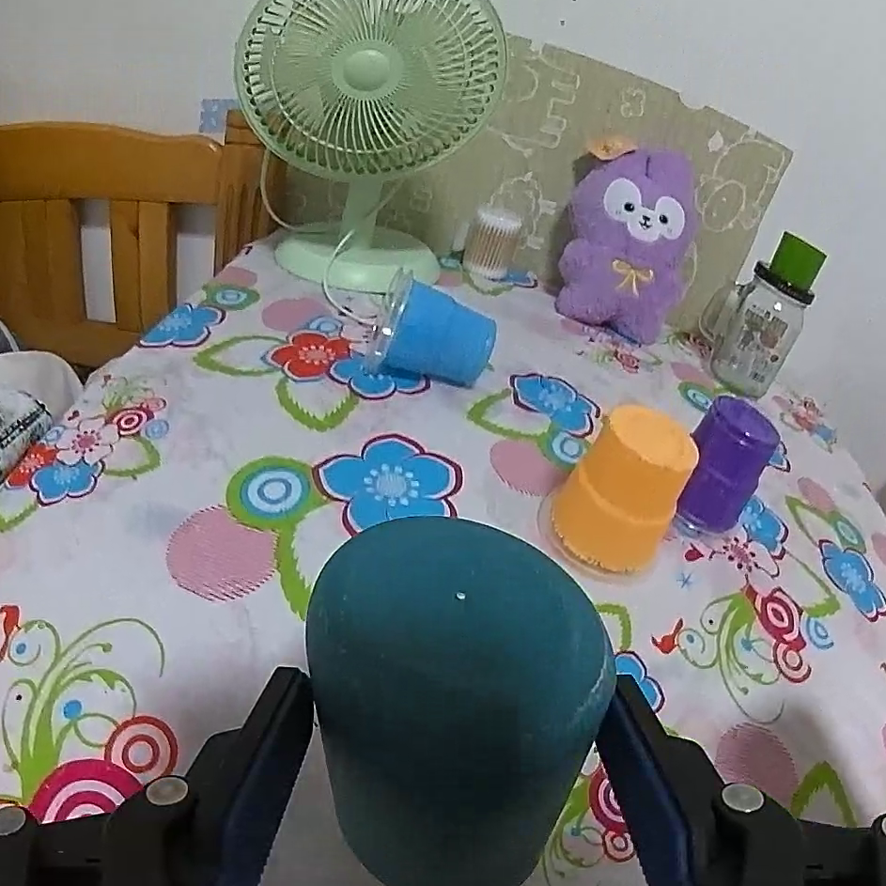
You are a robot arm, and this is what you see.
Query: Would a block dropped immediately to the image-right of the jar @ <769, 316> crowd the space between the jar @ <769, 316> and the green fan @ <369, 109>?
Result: no
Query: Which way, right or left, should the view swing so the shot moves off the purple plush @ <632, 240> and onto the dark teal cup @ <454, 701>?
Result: left
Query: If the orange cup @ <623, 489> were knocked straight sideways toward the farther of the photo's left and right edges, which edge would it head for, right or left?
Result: left
